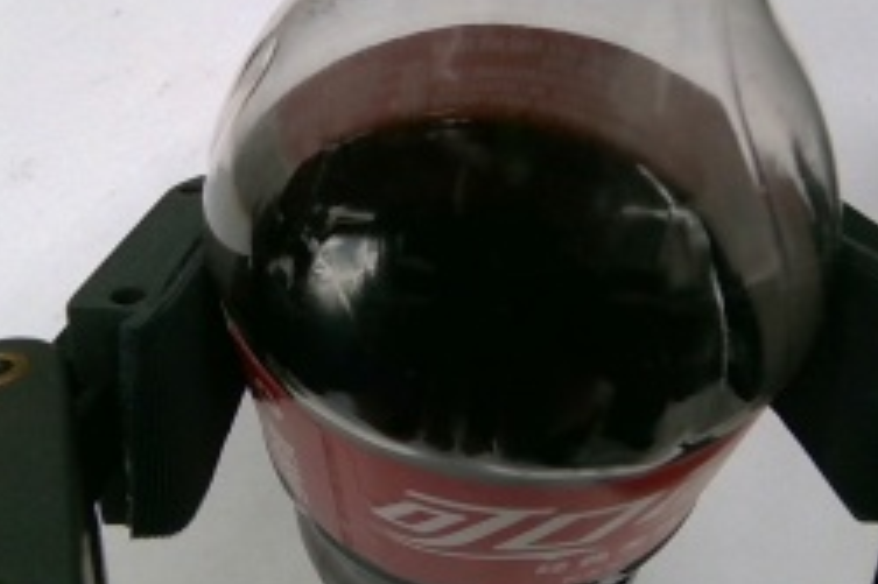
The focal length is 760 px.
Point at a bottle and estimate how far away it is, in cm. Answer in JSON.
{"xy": [522, 197], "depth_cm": 6.7}
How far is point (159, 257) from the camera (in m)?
0.085
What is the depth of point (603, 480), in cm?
7.2
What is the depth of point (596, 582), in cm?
9.3
